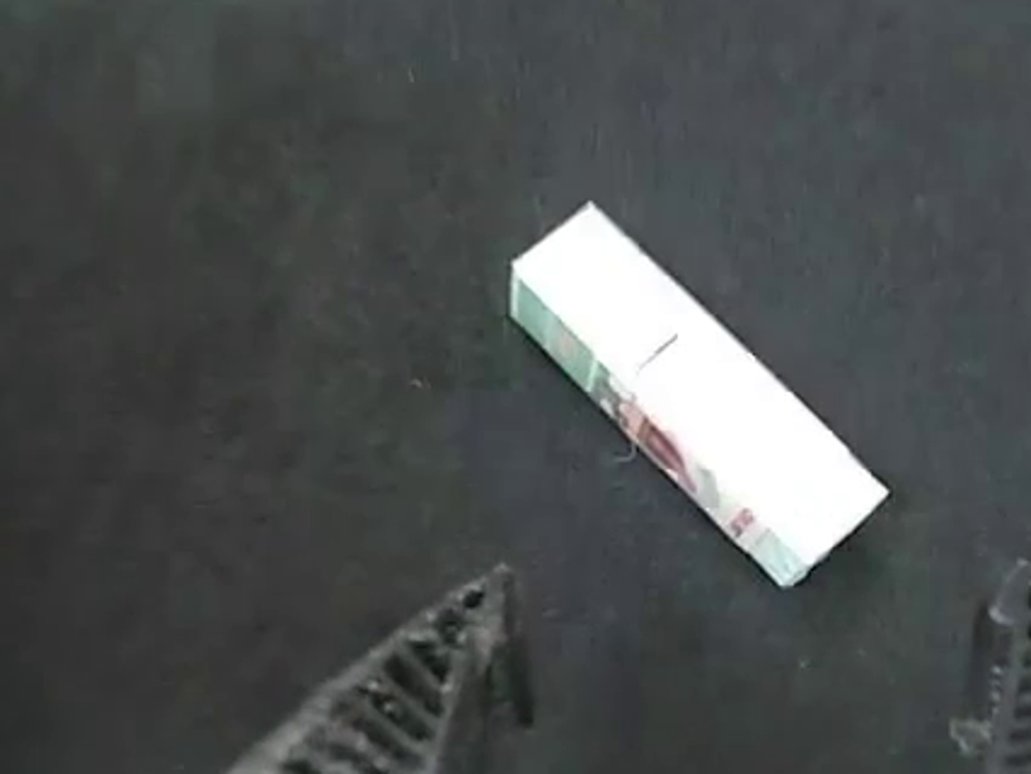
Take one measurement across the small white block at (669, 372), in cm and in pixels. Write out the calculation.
Physical size ≈ 6.9 cm
Opposite edges: (540, 243), (839, 542)
Apparent size = √((839 - 540)² + (542 - 243)²) = 423 px
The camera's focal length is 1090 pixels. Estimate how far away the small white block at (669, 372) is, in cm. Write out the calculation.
Distance from the camera = focal length · physical size / apparent size = 1090 · 6.9 / 423 = 17.8 cm
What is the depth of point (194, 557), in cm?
17.5
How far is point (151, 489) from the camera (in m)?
0.176
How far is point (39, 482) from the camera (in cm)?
17.5
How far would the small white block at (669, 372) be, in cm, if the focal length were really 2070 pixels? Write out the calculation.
Distance from the camera = focal length · physical size / apparent size = 2070 · 6.9 / 423 = 33.8 cm
